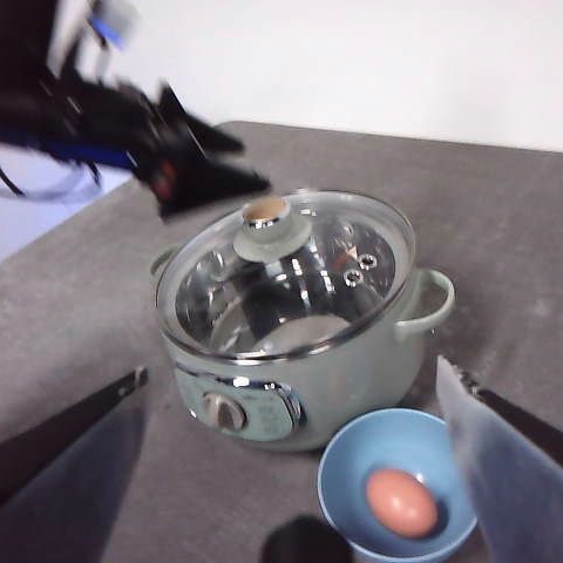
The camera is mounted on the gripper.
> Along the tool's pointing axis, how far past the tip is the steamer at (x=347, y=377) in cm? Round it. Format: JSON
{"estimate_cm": 24}
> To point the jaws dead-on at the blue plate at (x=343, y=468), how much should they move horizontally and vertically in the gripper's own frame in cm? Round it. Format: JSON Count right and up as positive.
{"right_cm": 4, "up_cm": -22}
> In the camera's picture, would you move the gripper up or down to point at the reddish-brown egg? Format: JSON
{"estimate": "down"}
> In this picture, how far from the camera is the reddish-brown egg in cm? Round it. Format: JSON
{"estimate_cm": 39}
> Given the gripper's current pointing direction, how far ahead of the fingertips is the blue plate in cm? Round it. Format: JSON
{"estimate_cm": 22}
